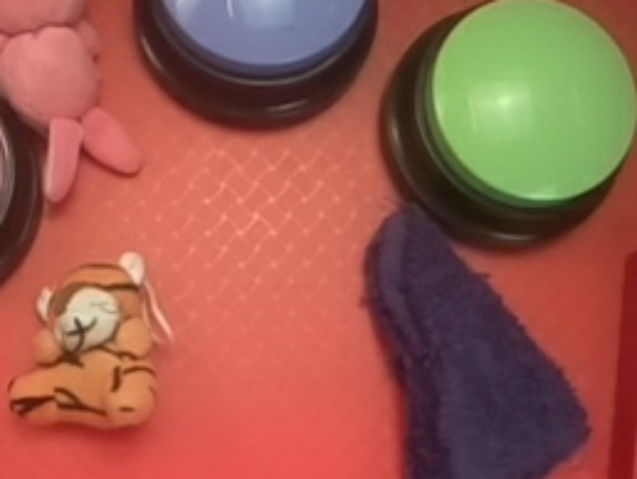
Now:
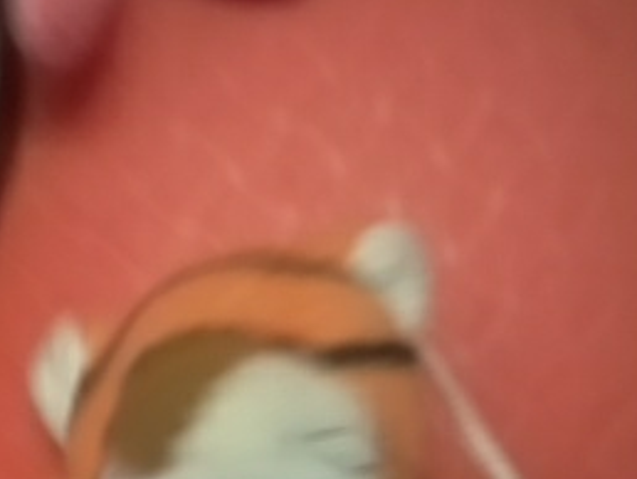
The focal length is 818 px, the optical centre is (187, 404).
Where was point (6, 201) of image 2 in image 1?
[35, 239]
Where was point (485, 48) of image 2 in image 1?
[196, 197]
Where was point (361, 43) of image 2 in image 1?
[156, 193]
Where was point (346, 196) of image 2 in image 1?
[146, 245]
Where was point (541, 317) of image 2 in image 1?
[204, 287]
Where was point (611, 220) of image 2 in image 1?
[230, 258]
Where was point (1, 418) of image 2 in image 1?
[31, 310]
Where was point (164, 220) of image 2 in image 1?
[87, 249]
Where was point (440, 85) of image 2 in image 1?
[180, 209]
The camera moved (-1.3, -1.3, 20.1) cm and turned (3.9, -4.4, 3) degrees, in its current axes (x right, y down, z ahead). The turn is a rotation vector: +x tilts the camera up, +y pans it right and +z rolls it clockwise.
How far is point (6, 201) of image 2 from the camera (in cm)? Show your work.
Match in image 1: (35, 239)
Lens distortion: small
Corrected for the turn = (35, 239) rotated by (-3.9, 4.4, -3) degrees = (94, 304)
Shift in y = 304 − 201 = 103 px
Pixels from centre = 304 − 404 = -100 px
Depth = (focal length × move down − pixels from centre × move ahead) ÷ shift = (818 × (-1.3) − (-100) × 20.1) ÷ 103 = (-1063.4 − (-2010)) ÷ 103 = 946.6 ÷ 103 = 9.2 cm
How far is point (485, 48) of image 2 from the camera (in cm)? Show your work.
Match in image 1: (196, 197)
Lens distortion: too large to triangulate
Depth ≈ 9.4 cm
